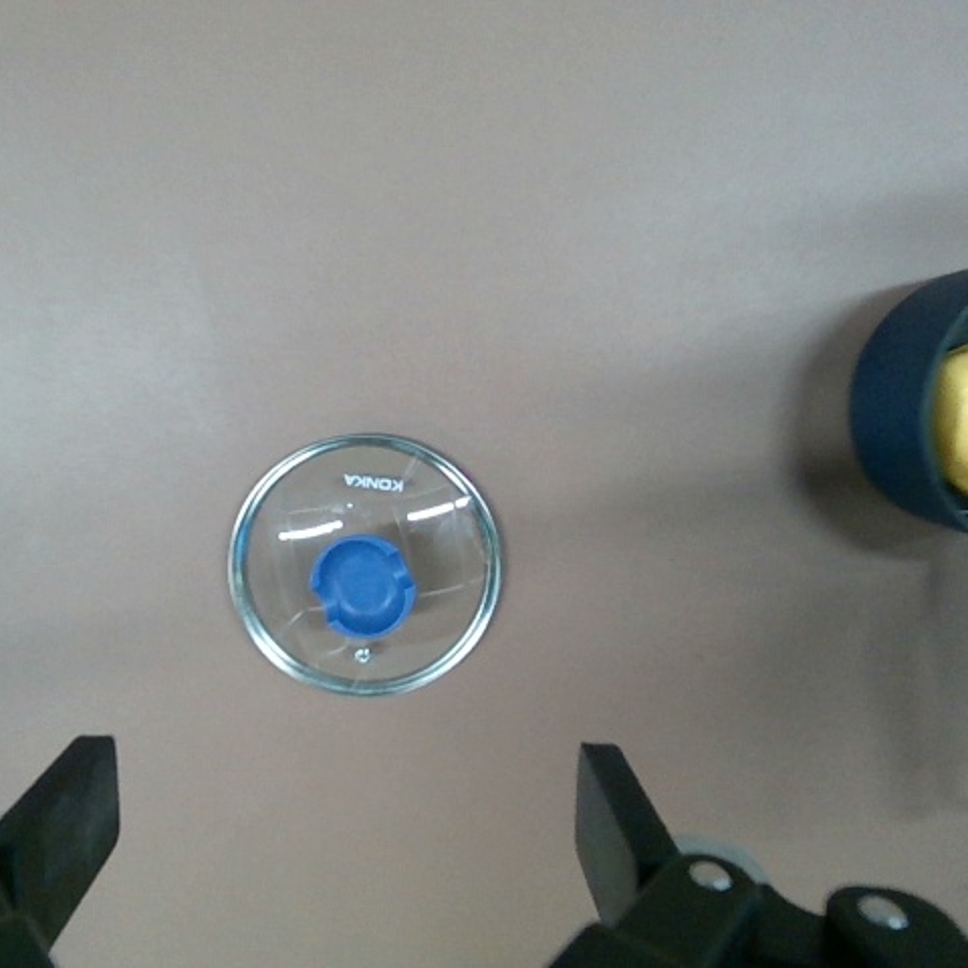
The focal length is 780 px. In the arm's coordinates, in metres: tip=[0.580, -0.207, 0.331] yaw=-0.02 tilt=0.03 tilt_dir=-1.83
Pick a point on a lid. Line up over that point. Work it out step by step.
Lid: pixel (366, 565)
Going straight down, the gripper lands at: (384, 541)
Offset right in the picture ≈ -0.011 m
Offset up in the picture ≈ -0.014 m
Picture right, in the arm's axes = (cos(yaw), sin(yaw)) = (cos(-0.02), sin(-0.02)) = (1.000, -0.020)
Picture up, in the arm's axes = (-sin(yaw), cos(yaw)) = (0.020, 1.000)
Move = offset right * picture right + offset up * picture up = -0.011 * (1.000, -0.020) + (-0.014) * (0.020, 1.000) = (-0.011, -0.014) m
Target = tip + move = (0.580, -0.207) + (-0.011, -0.014) = (0.569, -0.221) m
Length of the move = sqrt((-0.011)^2 + (-0.014)^2) = 0.018 m
Lined up before the move (within 0.02 m)? 0.018 < 0.02, so yes
